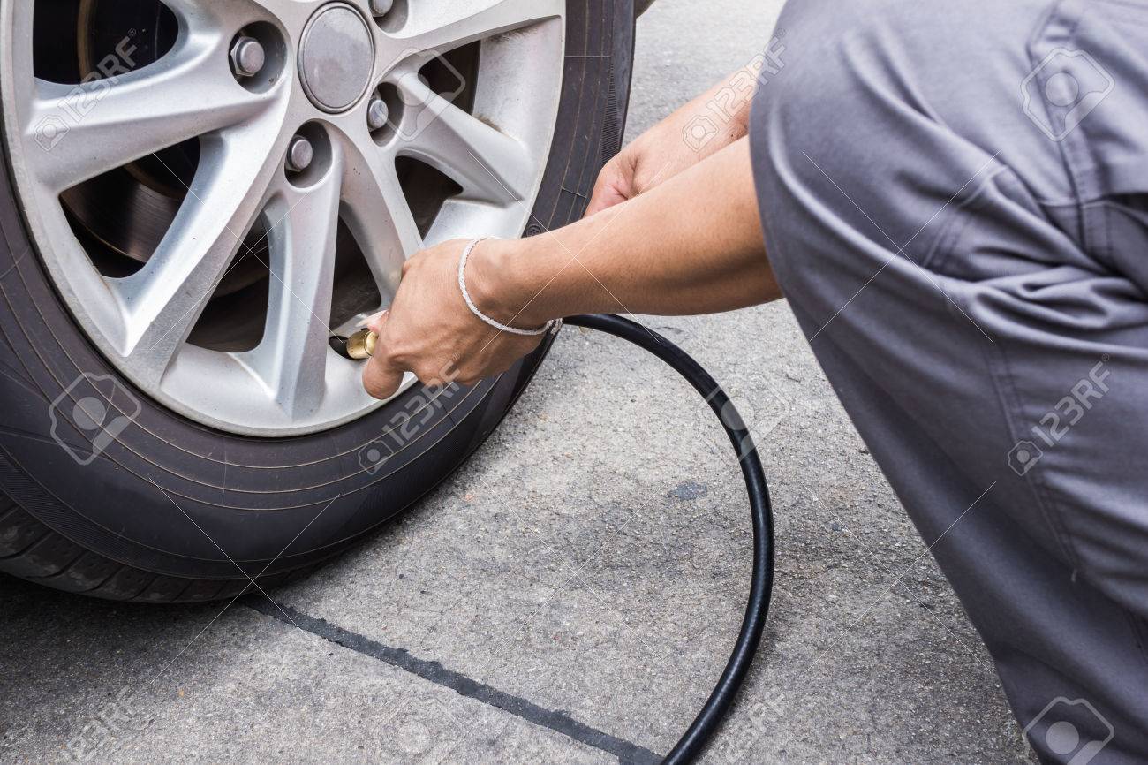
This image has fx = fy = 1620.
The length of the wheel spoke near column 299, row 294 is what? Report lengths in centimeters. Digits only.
16.3
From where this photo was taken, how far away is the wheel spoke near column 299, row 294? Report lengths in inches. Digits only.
39.9
